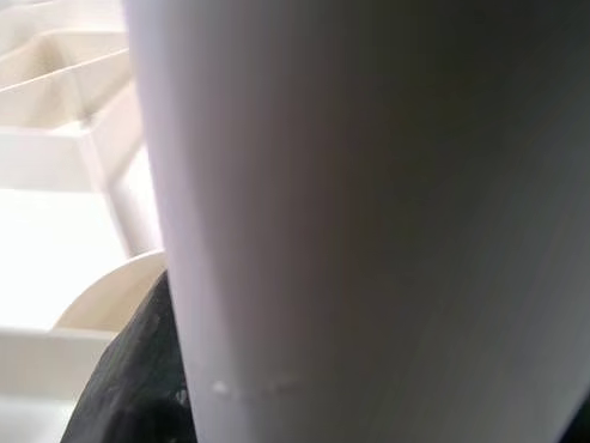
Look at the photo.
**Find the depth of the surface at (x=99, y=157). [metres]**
Approximately 0.249 m.

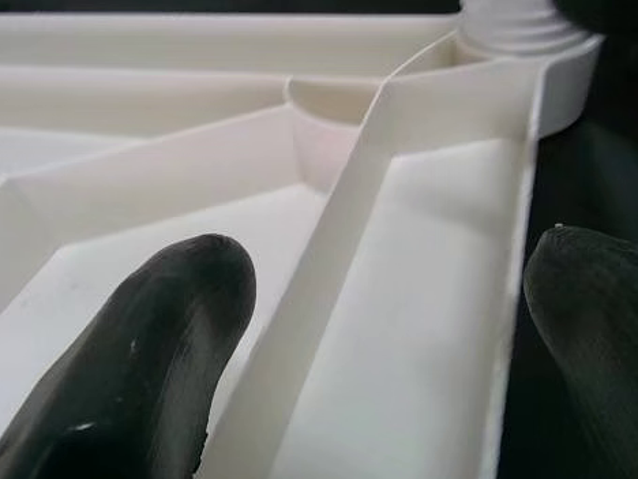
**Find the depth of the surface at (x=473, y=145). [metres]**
Approximately 0.205 m.

